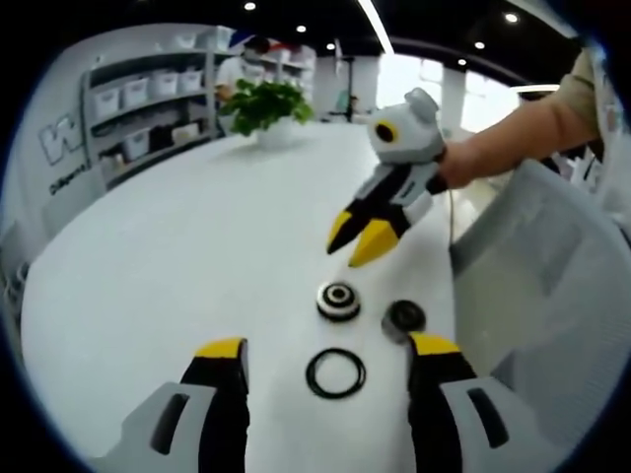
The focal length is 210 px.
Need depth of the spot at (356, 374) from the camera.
14.8 centimeters.
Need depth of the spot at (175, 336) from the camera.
16.0 centimeters.
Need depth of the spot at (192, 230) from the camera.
30.7 centimeters.
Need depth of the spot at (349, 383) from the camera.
14.2 centimeters.
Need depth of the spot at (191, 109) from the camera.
183.4 centimeters.
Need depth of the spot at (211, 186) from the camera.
45.3 centimeters.
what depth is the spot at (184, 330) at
16.7 centimeters.
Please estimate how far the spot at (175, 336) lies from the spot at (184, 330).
1.4 centimeters.
